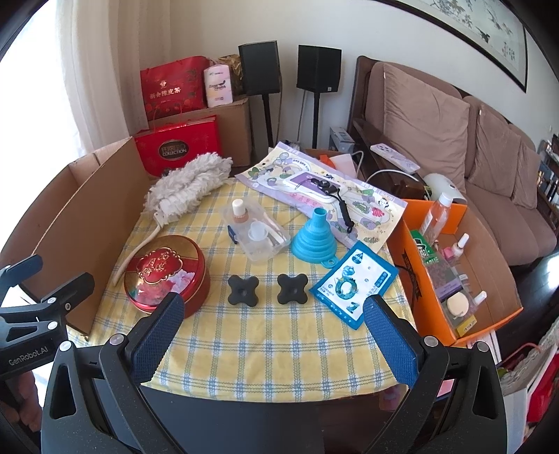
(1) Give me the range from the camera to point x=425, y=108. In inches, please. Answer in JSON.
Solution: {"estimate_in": 26.0}
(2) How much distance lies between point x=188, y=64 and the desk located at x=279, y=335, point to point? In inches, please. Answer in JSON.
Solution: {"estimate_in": 31.6}
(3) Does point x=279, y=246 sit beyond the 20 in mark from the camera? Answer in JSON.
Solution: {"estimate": false}
